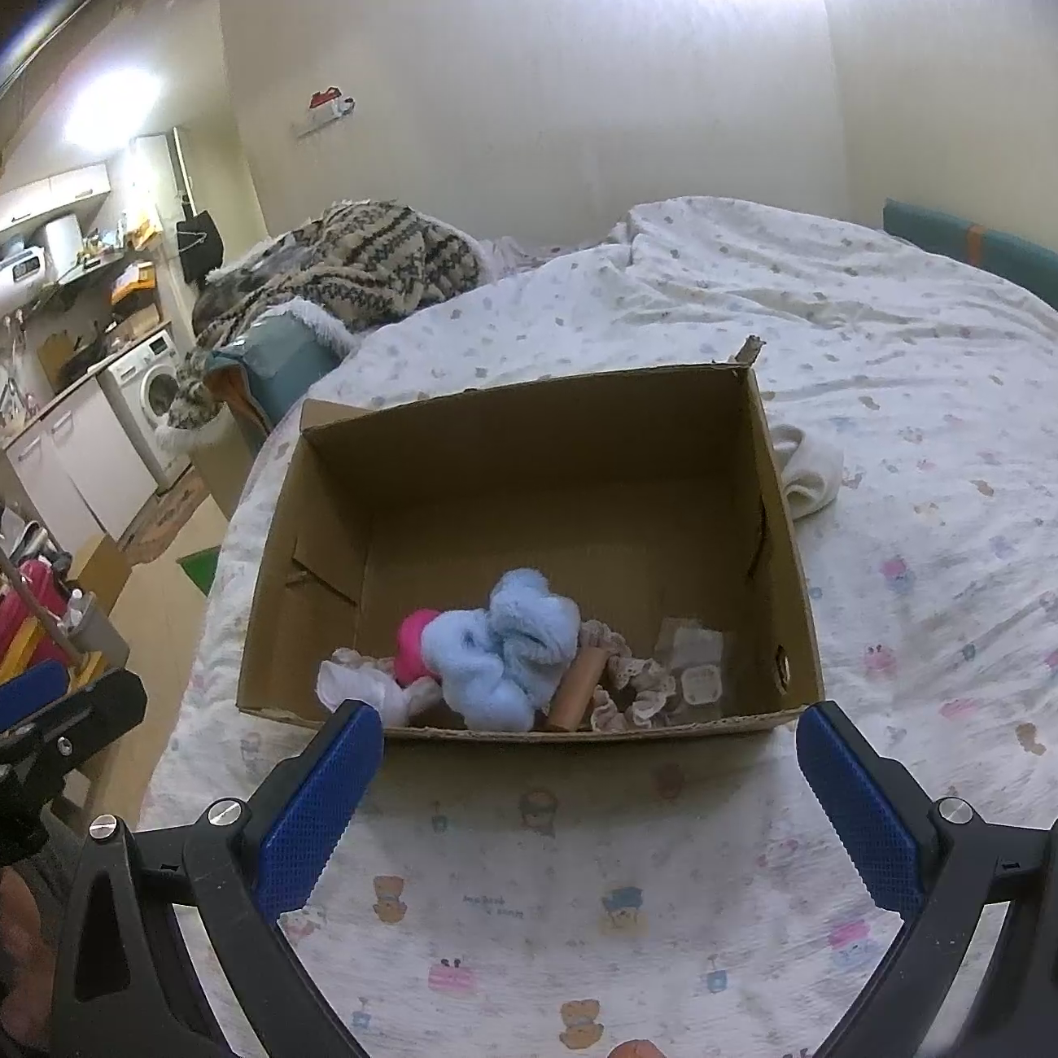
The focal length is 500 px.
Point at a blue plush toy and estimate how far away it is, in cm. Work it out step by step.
Position in the image: (500, 662)
Endpoints: (444, 697), (579, 613)
Size in pixels = √((579 - 444)² + (697 - 613)²) = 159 px
Physical size ≈ 7.4 cm
Depth = focal length · physical size / size in pixels = 500 · 7.4 / 159 = 23.3 cm
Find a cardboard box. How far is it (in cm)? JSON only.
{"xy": [636, 487], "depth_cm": 34.1}
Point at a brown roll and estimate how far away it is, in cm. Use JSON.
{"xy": [577, 688], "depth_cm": 24.5}
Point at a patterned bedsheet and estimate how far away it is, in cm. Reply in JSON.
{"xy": [644, 887], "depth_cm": 19.9}
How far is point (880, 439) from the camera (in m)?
0.408
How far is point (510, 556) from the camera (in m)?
0.333
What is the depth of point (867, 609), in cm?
29.6
